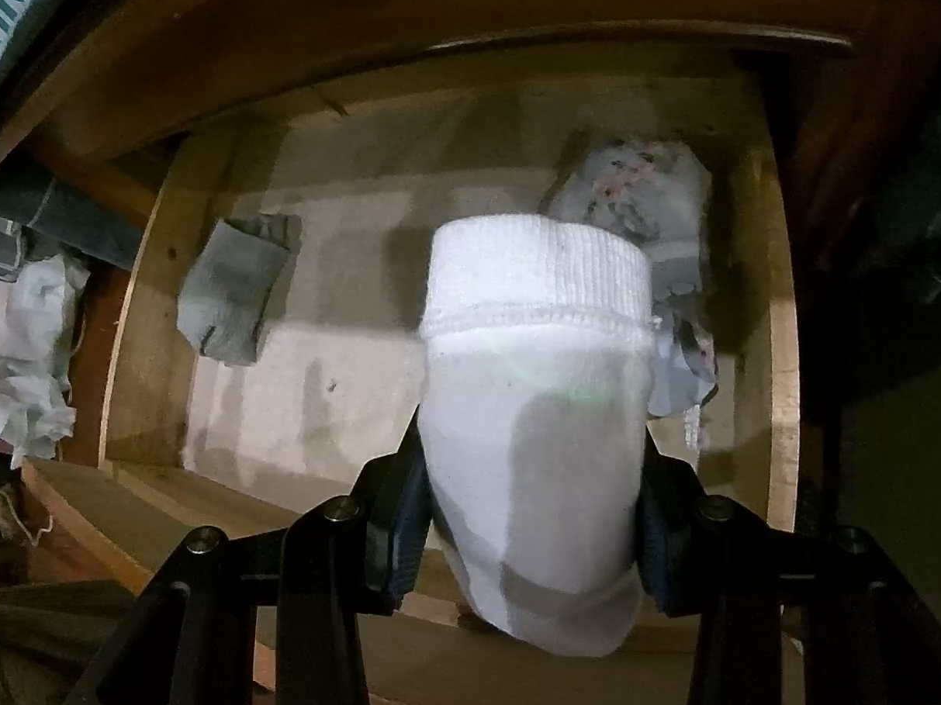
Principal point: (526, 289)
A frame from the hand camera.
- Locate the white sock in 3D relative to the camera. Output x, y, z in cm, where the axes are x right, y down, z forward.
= 0.2, 2.9, 8.6
